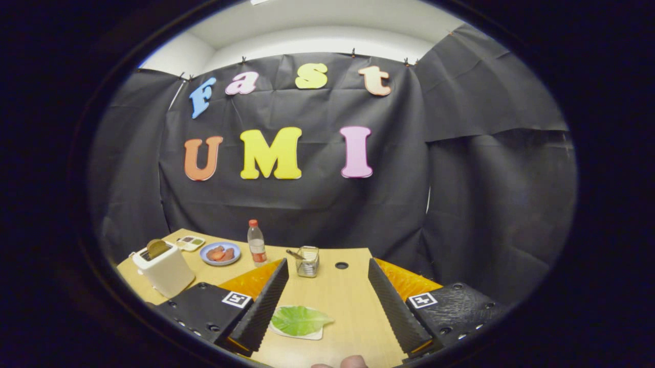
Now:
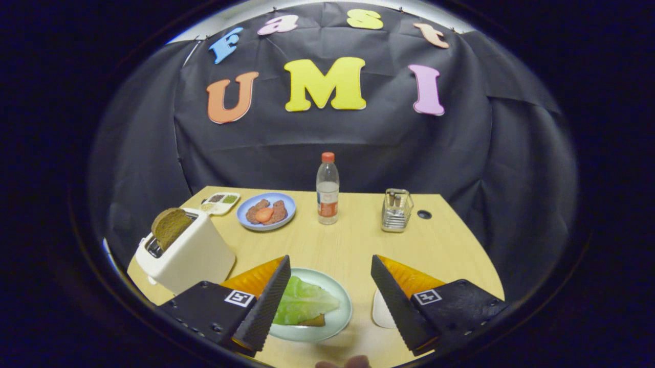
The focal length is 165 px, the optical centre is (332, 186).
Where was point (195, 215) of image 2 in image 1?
[171, 246]
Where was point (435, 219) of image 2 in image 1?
[349, 269]
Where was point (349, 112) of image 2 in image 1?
[288, 181]
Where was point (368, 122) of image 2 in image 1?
[303, 190]
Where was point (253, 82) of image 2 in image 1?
[218, 147]
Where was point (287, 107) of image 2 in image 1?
[242, 175]
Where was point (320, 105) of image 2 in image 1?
[266, 175]
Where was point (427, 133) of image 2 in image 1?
[359, 194]
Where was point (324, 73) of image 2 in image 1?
[269, 145]
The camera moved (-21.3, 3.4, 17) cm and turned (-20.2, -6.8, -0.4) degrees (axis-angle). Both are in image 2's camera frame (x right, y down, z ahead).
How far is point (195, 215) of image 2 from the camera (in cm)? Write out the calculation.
Same point in image 1: (171, 246)
Lens distortion: too large to triangulate
Depth by eye: about 25.8 cm
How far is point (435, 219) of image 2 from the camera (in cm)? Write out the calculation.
Same point in image 1: (349, 269)
Lens distortion: too large to triangulate
Depth by eye: about 48.3 cm
